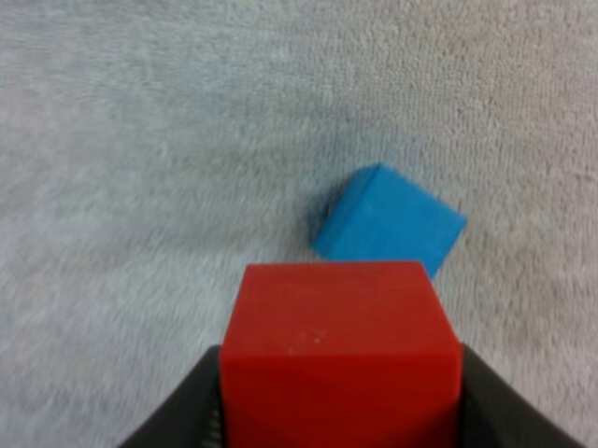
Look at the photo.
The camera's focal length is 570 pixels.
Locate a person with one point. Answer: I can't spot any person.
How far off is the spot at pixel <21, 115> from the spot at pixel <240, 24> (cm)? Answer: Best guess: 9.2 centimeters.
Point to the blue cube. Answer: <388, 219>
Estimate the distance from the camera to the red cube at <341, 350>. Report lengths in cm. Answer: The red cube at <341, 350> sits about 9.1 centimeters away.
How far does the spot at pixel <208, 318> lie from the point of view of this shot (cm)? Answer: The camera is 23.6 centimeters from the spot at pixel <208, 318>.
